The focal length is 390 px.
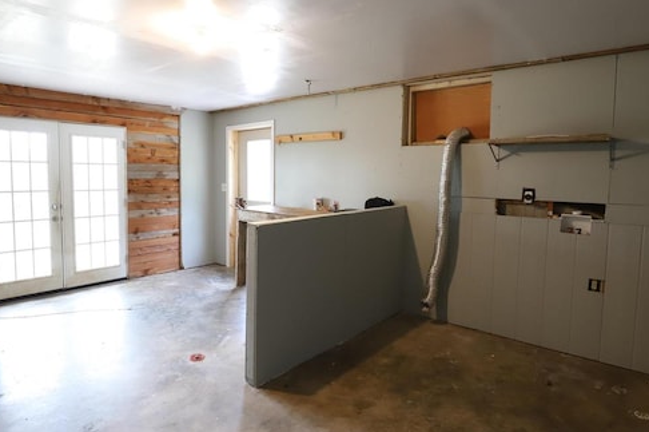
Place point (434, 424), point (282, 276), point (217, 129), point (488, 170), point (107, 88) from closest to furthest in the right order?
point (434, 424)
point (282, 276)
point (488, 170)
point (107, 88)
point (217, 129)

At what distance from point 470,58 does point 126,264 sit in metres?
4.73

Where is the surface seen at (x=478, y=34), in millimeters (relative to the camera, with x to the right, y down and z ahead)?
(1029, -1214, 2579)

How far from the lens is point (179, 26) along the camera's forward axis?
2.45 metres

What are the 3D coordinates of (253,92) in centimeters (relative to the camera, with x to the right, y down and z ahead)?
(-83, -143, 451)

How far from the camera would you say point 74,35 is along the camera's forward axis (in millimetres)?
2619

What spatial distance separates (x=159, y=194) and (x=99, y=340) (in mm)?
2549

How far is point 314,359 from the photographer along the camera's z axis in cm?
310

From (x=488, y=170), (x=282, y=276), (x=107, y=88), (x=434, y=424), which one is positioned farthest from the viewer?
(x=107, y=88)

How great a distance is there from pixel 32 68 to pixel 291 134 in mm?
2680

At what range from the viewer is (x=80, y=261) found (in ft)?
15.8

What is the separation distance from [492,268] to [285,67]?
256 centimetres

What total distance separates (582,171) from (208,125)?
16.1ft

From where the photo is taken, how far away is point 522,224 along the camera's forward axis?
3374 mm

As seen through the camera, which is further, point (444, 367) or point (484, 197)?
point (484, 197)

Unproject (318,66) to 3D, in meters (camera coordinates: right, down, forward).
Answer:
(-0.05, -1.30, 3.36)

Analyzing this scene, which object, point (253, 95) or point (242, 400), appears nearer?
point (242, 400)

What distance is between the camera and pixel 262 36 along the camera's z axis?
2.63 m

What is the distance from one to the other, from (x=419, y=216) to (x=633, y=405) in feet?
6.87

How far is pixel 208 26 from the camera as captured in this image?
244cm

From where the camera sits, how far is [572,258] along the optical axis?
316cm

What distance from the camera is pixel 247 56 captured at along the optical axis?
10.1ft

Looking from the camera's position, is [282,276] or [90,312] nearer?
[282,276]
